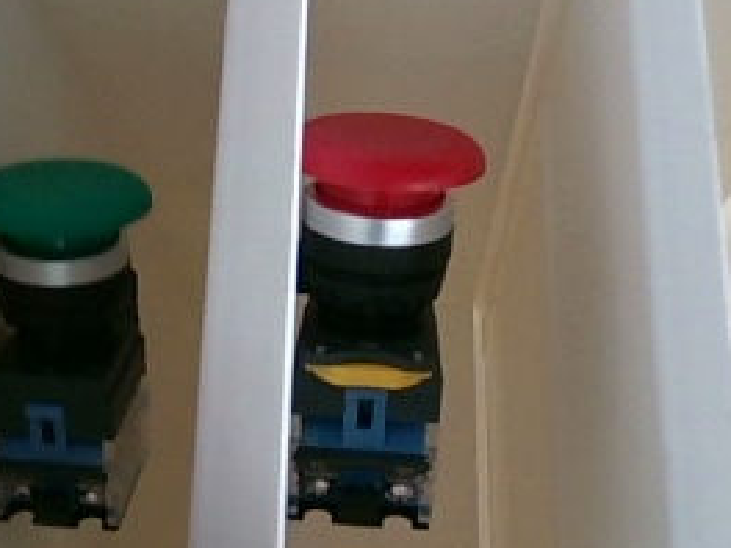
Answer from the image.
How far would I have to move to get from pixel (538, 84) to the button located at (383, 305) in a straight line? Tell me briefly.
Close to 7.3 centimeters.
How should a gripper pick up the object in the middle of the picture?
Grip it gently around its dark body, without pressing down on the top or knocking the dividers.
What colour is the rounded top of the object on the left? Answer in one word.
Green
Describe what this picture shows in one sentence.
Two mushroom-head push buttons, one green and one red, with black and blue bases, sit on either side of a pale divider.
